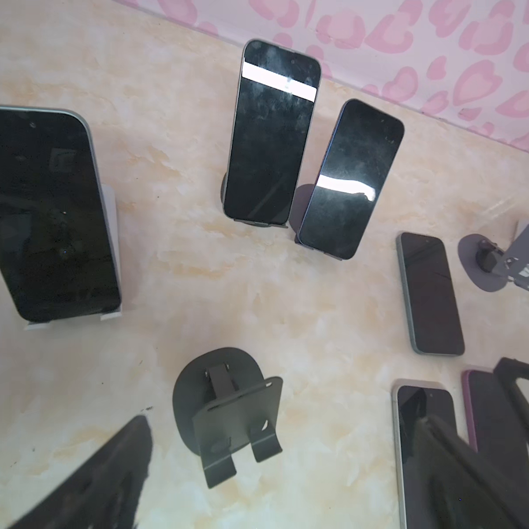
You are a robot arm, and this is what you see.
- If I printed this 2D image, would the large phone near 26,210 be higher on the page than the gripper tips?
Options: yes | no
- yes
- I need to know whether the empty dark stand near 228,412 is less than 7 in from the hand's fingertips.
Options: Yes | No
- Yes
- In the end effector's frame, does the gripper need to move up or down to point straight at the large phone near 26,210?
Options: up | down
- up
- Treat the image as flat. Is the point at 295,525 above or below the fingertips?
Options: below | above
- below
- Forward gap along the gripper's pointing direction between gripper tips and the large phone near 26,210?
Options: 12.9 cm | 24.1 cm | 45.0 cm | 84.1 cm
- 12.9 cm
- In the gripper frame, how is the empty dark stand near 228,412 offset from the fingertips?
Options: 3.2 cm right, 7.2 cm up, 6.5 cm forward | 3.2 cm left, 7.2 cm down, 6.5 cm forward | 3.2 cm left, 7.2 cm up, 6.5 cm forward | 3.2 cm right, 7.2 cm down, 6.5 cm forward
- 3.2 cm left, 7.2 cm down, 6.5 cm forward
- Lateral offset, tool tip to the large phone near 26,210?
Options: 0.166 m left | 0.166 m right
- 0.166 m left
